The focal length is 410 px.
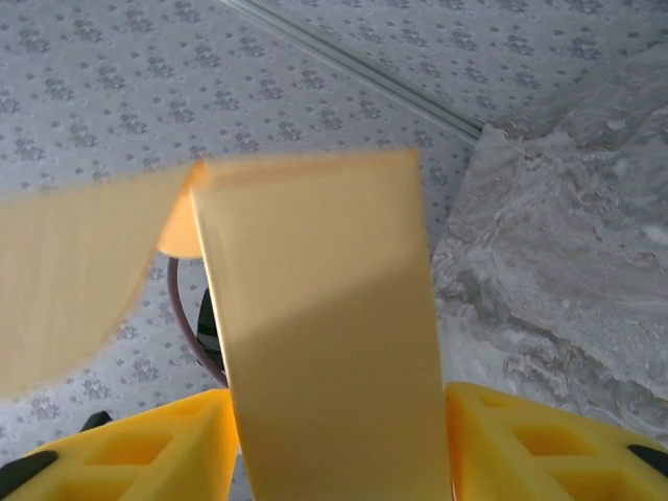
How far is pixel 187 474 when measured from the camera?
0.065 m

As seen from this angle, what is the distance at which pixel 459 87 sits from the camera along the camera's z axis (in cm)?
77.1

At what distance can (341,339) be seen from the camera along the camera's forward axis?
0.233 ft

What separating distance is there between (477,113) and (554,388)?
0.591 meters

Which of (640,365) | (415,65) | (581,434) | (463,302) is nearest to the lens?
(581,434)

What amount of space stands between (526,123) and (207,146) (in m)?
0.571

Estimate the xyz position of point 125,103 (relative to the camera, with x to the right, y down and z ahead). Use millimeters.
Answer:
(-379, -266, 731)

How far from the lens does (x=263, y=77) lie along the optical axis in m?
0.785

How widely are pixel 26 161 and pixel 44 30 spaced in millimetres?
231

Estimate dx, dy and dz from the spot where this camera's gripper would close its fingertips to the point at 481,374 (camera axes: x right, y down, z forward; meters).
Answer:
(0.195, 0.130, 0.451)

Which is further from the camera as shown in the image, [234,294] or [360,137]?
[360,137]

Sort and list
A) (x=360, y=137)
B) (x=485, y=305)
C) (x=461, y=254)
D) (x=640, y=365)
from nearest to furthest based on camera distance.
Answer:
1. (x=640, y=365)
2. (x=485, y=305)
3. (x=461, y=254)
4. (x=360, y=137)

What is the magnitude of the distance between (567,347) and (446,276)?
1.015 feet

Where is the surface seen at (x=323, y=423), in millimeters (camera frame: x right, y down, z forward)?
(-2, 31, 74)

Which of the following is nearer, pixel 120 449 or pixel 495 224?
pixel 120 449

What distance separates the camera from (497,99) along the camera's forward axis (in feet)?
2.486

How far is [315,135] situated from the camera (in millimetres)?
809

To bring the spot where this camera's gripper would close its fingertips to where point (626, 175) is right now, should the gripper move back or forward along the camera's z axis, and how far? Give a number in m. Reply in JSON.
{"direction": "forward", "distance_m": 0.360}

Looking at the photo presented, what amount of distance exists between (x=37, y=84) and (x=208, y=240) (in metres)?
0.854

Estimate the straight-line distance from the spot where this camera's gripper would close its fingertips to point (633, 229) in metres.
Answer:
0.453

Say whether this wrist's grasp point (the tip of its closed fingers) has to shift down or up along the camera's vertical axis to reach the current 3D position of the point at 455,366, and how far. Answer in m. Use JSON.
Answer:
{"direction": "down", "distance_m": 0.137}

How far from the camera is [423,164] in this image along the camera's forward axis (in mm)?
865

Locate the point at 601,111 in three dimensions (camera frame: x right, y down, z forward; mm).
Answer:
(351, -184, 532)

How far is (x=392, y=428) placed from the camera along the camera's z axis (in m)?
0.075

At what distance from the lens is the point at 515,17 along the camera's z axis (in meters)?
0.559

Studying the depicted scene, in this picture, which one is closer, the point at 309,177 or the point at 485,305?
the point at 309,177
